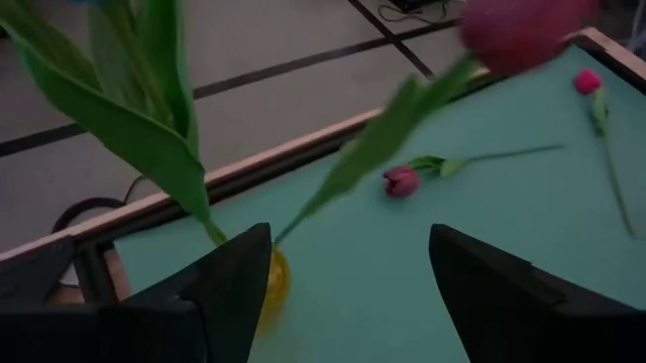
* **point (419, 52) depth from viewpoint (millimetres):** 2062
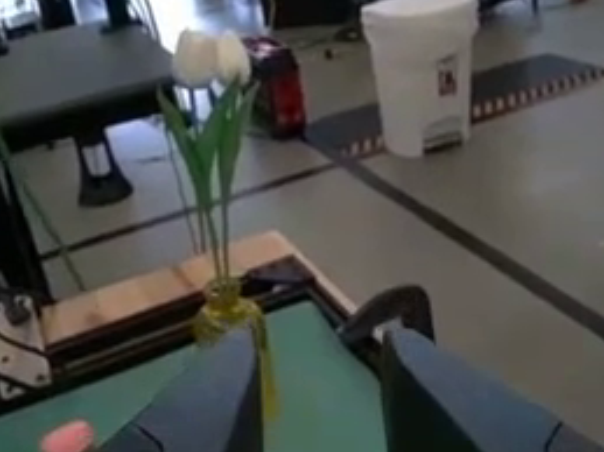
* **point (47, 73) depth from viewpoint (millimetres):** 1337
